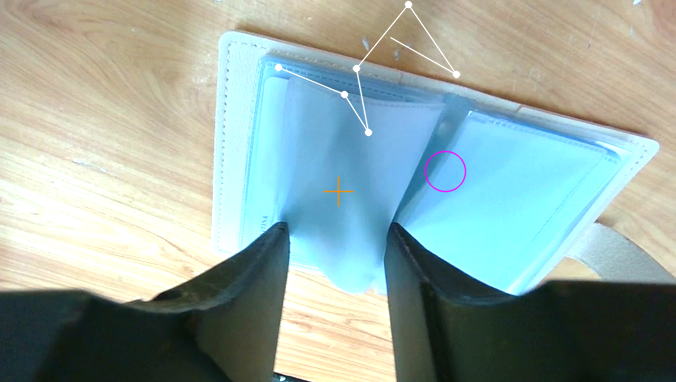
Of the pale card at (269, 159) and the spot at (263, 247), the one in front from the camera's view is the spot at (263, 247).
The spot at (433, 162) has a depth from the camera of 12.9 cm.
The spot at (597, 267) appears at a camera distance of 15.5 cm.
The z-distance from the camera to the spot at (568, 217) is 14.3 cm.
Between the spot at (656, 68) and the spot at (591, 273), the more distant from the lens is the spot at (591, 273).
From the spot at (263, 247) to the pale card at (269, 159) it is 3.6 cm.
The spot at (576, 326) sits 3.3 cm from the camera.
